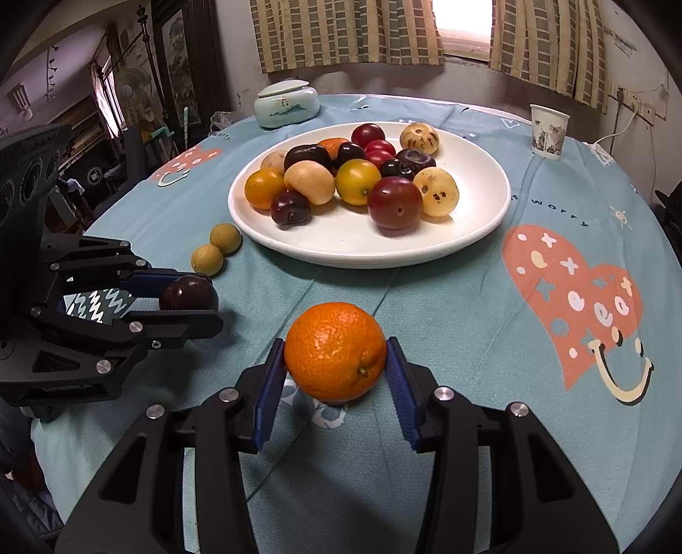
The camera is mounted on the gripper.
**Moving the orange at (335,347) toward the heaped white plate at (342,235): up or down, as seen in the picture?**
Up

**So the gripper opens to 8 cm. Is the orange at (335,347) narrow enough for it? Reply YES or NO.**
YES

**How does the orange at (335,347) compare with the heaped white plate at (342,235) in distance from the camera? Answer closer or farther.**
Closer

